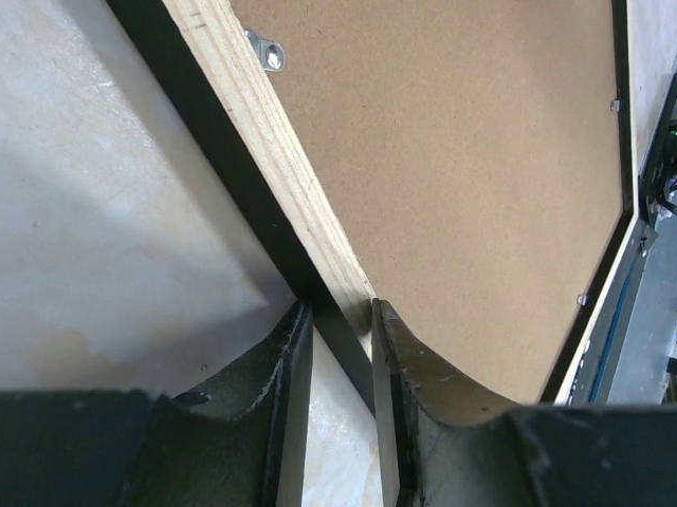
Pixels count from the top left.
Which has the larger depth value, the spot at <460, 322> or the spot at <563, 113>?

spot at <563, 113>

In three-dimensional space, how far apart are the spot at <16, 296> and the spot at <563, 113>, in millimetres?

297

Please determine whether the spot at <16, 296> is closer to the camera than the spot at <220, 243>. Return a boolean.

true

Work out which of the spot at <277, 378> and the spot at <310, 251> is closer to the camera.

spot at <277, 378>

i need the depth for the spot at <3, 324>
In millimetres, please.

95

